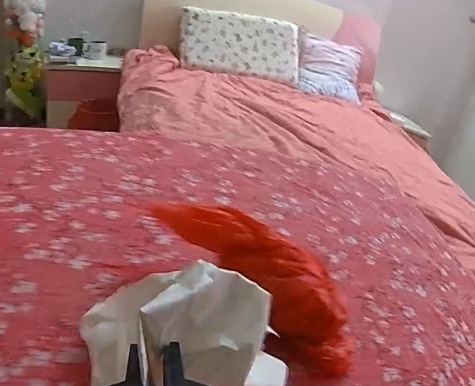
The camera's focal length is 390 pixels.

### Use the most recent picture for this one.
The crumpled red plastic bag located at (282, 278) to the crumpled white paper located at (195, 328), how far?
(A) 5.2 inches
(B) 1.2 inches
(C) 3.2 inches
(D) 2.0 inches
C

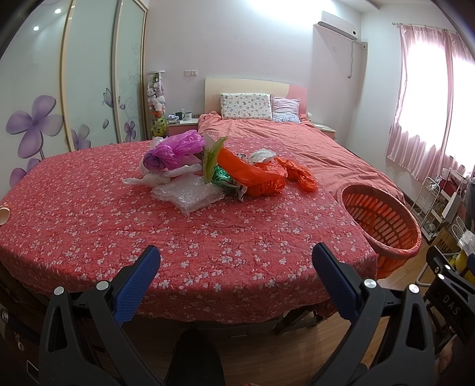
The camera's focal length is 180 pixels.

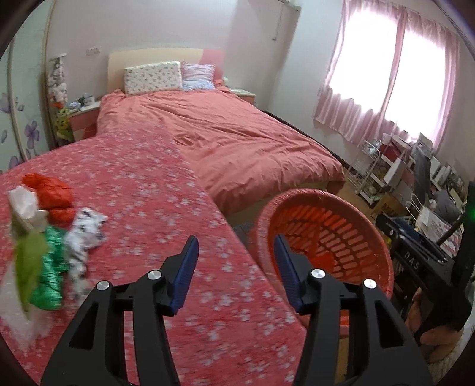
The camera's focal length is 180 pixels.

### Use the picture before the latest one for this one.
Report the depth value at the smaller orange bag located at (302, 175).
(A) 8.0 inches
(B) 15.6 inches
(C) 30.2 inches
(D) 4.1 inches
B

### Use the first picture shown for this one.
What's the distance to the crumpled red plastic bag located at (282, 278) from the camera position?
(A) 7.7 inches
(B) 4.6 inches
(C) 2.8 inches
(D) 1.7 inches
A

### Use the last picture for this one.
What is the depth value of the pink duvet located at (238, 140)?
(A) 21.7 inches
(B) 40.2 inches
B

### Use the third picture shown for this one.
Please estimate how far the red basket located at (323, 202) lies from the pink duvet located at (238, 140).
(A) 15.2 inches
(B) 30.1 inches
B

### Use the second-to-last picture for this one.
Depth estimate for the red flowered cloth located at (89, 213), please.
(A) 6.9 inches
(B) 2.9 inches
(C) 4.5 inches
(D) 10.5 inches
D

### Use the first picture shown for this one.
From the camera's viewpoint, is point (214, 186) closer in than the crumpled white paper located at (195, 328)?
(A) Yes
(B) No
B

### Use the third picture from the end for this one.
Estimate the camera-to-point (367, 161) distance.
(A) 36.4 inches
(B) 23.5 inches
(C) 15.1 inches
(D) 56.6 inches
D

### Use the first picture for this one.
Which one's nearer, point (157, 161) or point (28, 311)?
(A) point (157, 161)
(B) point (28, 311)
B

